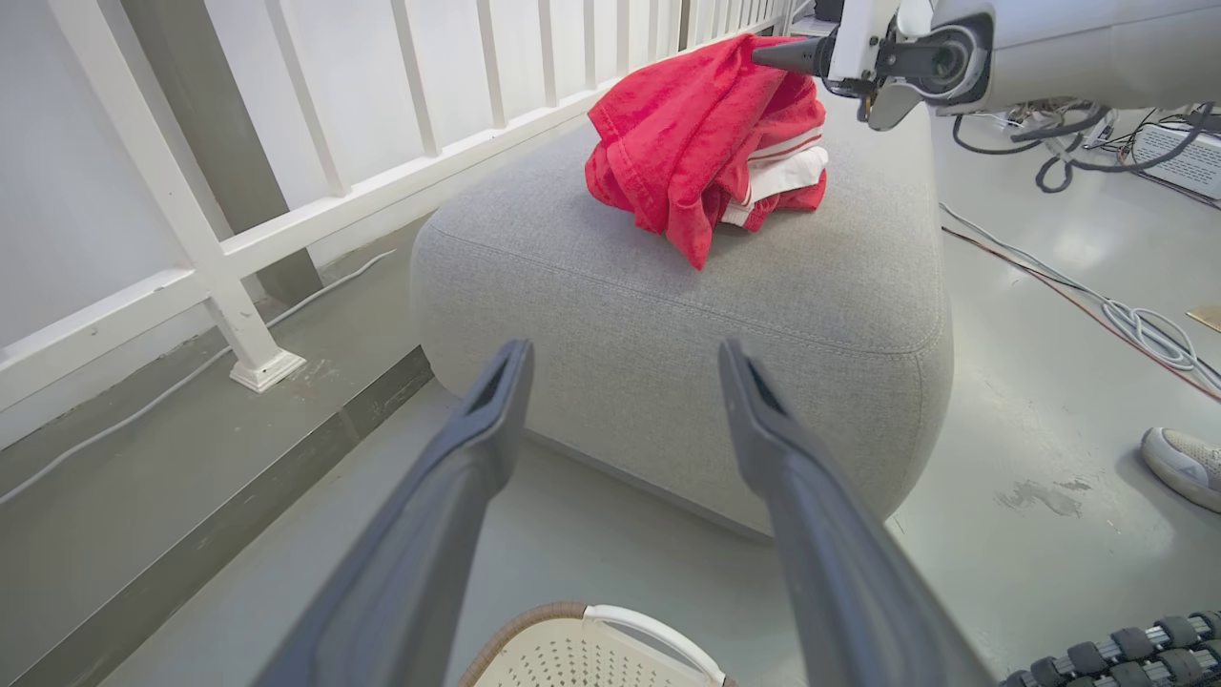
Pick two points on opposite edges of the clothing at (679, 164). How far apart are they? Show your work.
True span: about 20.3 cm
Edge pixels: (600, 200), (819, 102)
Apparent span = sqrt((819 - 600)^2 + (200 - 102)^2) = 240 px
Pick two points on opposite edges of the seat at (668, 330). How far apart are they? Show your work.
True span: about 52.7 cm
Edge pixels: (425, 354), (951, 304)
Apparent span = sqrt((951 - 425)^2 + (354 - 304)^2) = 528 px
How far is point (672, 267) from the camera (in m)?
0.390
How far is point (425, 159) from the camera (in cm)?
78.7
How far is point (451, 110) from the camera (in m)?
1.063
